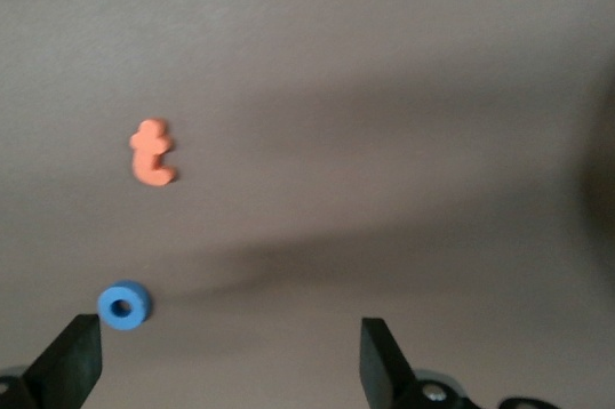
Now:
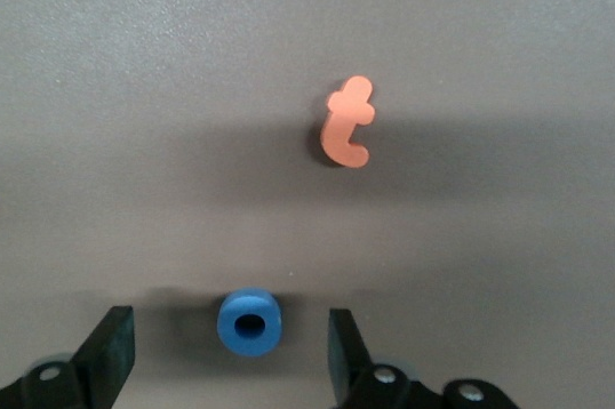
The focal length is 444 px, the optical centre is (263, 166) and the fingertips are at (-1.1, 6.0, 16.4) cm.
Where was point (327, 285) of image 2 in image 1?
[174, 270]
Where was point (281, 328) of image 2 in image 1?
[147, 305]
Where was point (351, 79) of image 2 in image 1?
[143, 123]
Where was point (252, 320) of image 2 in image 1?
[122, 304]
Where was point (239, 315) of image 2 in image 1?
[111, 302]
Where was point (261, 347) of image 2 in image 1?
[133, 322]
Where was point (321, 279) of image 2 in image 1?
[168, 267]
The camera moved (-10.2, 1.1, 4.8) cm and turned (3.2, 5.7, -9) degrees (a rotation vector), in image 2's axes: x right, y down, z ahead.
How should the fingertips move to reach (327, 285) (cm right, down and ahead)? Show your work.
Match in image 1: (174, 270)
Lens distortion: small
With the camera's turn undone = (174, 270) rotated by (-3.2, -5.7, 9) degrees = (107, 280)
Disparity in x = 107 - 327 = -220 px
Pixels from centre = 107 - 263 = -156 px
Depth = (focal length · move right - pixels from centre · move ahead) / disparity = (444 · (-10.2) - (-156) · 4.8) / (-220) = (-4528.8 - (-748.8)) / (-220) = -3780 / (-220) = 17.2 cm
Right of the camera = (x - centre x) · depth / focal length = (327 - 263) · 17.2 / 444 = 2.5 cm
Down from the camera = (y - centre y) · depth / focal length = (285 - 166) · 17.2 / 444 = 4.6 cm
Offset = (right, down, depth) - fingertips = (2.5, 4.6, 17.2) - (-1.1, 6.0, 16.4) = (3.6, -1.4, 0.8) cm
Between the fingers? maybe
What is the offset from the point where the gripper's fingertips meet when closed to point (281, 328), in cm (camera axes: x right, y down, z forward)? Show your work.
Match in image 1: (147, 305)
Lens distortion: small
With the camera's turn undone = (147, 305) rotated by (-3.2, -5.7, 9) degrees = (72, 313)
Disparity in x = 72 - 281 = -209 px
Pixels from centre = 72 - 263 = -191 px
Depth = (focal length · move right - pixels from centre · move ahead) / disparity = (444 · (-10.2) - (-191) · 4.8) / (-209) = (-4528.8 - (-916.8)) / (-209) = -3612 / (-209) = 17.3 cm
Right of the camera = (x - centre x) · depth / focal length = (281 - 263) · 17.3 / 444 = 0.7 cm
Down from the camera = (y - centre y) · depth / focal length = (328 - 166) · 17.3 / 444 = 6.3 cm
Offset = (right, down, depth) - fingertips = (0.7, 6.3, 17.3) - (-1.1, 6.0, 16.4) = (1.8, 0.3, 0.9) cm
Between the fingers? maybe
